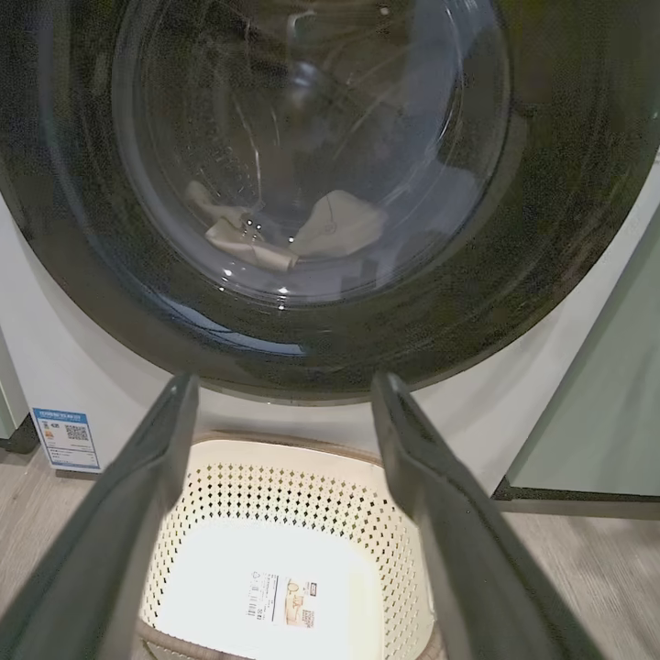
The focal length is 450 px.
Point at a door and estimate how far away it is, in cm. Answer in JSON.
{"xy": [284, 385], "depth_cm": 43.3}
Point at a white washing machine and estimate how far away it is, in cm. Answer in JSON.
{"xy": [86, 366], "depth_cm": 48.4}
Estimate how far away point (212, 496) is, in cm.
55.6
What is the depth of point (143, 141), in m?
0.37
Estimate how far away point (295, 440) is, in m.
0.52
